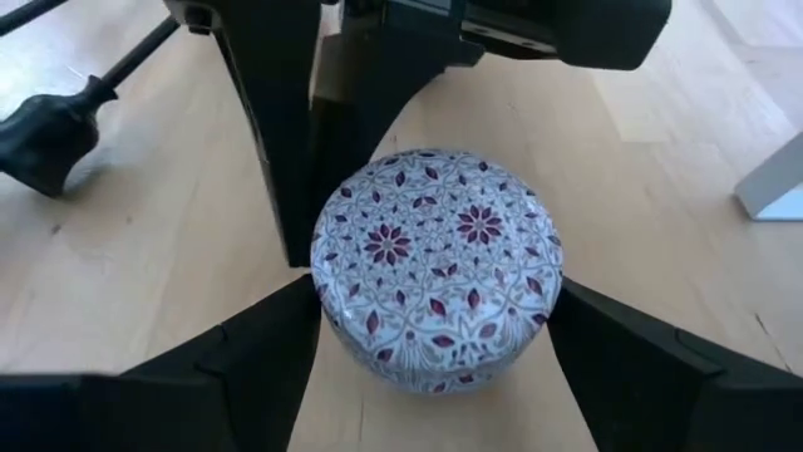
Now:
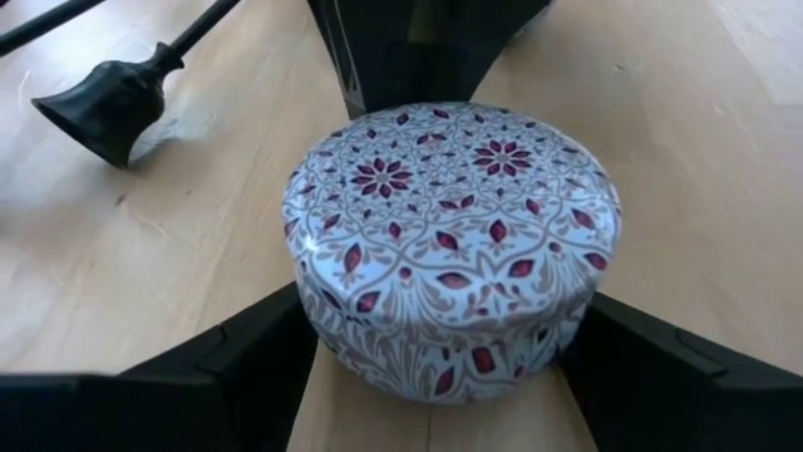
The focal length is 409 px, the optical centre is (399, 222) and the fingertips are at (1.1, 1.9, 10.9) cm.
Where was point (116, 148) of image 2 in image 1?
[49, 180]
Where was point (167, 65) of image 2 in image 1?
[100, 98]
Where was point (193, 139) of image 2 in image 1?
[128, 167]
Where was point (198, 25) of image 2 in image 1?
[129, 60]
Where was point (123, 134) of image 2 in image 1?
[56, 166]
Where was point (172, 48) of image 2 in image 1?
[104, 81]
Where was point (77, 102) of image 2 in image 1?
[7, 137]
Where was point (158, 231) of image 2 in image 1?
[101, 260]
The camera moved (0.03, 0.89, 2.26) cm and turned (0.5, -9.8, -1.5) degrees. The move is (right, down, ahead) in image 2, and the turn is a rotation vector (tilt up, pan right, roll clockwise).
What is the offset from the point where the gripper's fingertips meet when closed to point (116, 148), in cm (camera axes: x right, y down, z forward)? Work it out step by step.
Match in image 1: (49, 180)
Lens distortion: small
Corrected for the turn = (49, 180) rotated by (-0.5, 9.8, 1.5) degrees = (157, 181)
Disparity in x = 157 - 116 = 41 px
Pixels from centre = 157 - 399 = -242 px
Depth = (focal length * move right - pixels from centre * move ahead) / disparity = (409 * 0.03 - (-242) * 2.26) / 41 = (12.27 - (-546.92)) / 41 = 559.19 / 41 = 13.6 cm
Right of the camera = (x - centre x) * depth / focal length = (116 - 399) * 13.6 / 409 = -9.4 cm
Down from the camera = (y - centre y) * depth / focal length = (148 - 222) * 13.6 / 409 = -2.5 cm
Offset = (right, down, depth) - fingertips = (-9.4, -2.5, 13.6) - (1.1, 1.9, 10.9) = (-10.5, -4.4, 2.7) cm
Would the fingertips close on that exact spot? no
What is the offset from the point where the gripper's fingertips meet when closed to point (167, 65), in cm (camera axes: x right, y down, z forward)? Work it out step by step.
Match in image 1: (100, 98)
Lens distortion: small
Corrected for the turn = (100, 98) rotated by (-0.5, 9.8, 1.5) degrees = (200, 108)
Disparity in y = 108 - 65 = 43 px
Pixels from centre = 108 - 222 = -114 px
Depth = (focal length * move down - pixels from centre * move ahead) / disparity = (409 * 0.89 - (-114) * 2.26) / 43 = (364.01 - (-257.64)) / 43 = 621.65 / 43 = 14.5 cm
Right of the camera = (x - centre x) * depth / focal length = (167 - 399) * 14.5 / 409 = -8.2 cm
Down from the camera = (y - centre y) * depth / focal length = (65 - 222) * 14.5 / 409 = -5.6 cm
Offset = (right, down, depth) - fingertips = (-8.2, -5.6, 14.5) - (1.1, 1.9, 10.9) = (-9.3, -7.5, 3.6) cm
Would the fingertips close on that exact spot? no
